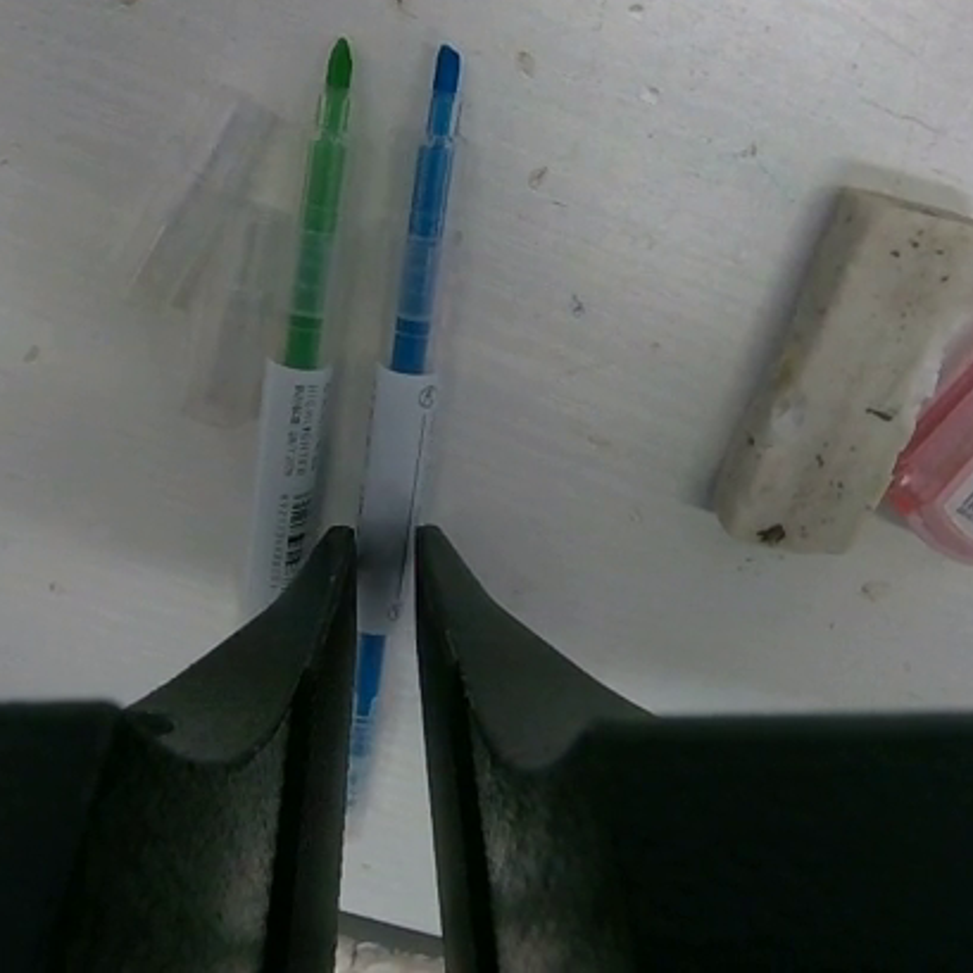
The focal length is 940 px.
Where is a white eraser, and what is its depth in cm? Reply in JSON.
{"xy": [895, 270], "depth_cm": 12.6}
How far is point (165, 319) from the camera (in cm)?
14.3
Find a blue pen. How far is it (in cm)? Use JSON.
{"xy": [405, 388], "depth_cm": 14.3}
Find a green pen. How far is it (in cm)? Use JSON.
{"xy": [324, 158], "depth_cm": 13.1}
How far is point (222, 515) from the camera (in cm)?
15.8
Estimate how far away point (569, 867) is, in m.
0.04
